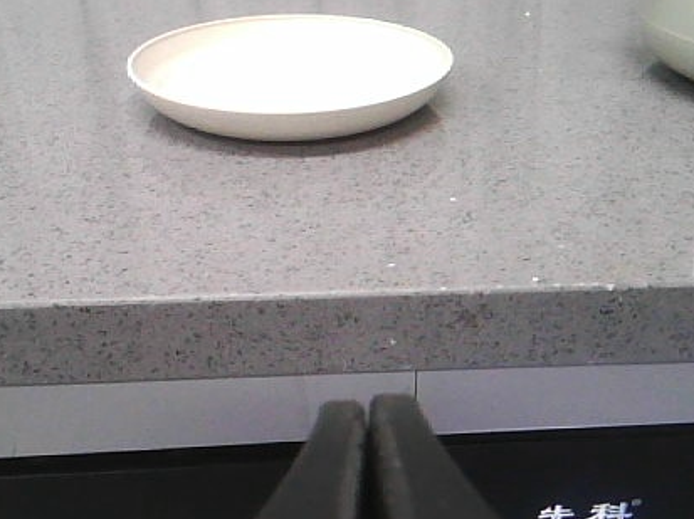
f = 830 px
Query: Quick one: depth of the spot at column 620, row 437? Give it in inches. Answer in JSON.
Result: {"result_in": 15.4}
Query: Camera distance of the spot at column 316, row 24? Give it in inches. Answer in JSON.
Result: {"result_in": 23.4}
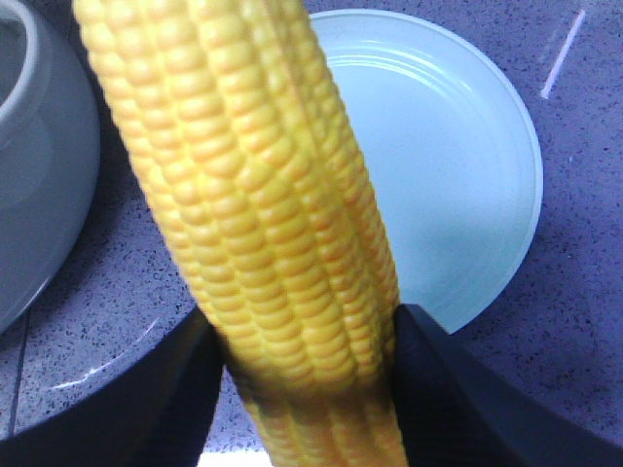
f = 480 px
Query: Quick one: depth of the spot at column 599, row 116? Give it in inches. Answer in JSON.
Result: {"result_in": 11.0}
Query: Camera distance of the spot at column 563, row 191? Give it in inches. Answer in JSON.
Result: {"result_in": 10.5}
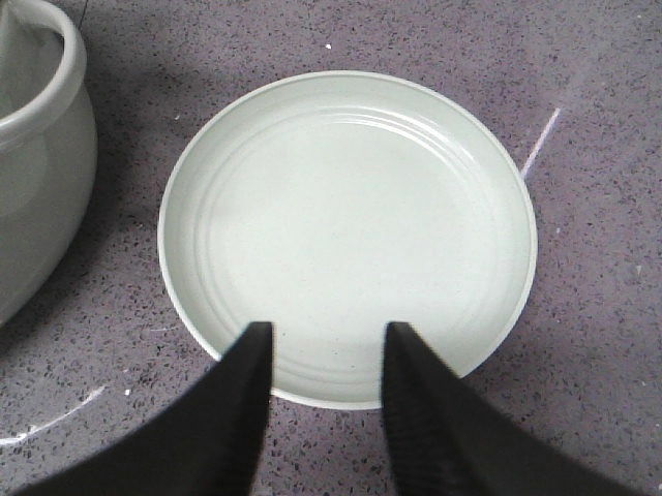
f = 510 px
Query: Quick one: depth of the spot at column 412, row 346? Give it in inches. Answer in JSON.
Result: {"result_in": 4.0}
Query: Camera distance of the spot at column 50, row 92? Give it in inches. Answer in JSON.
Result: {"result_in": 7.2}
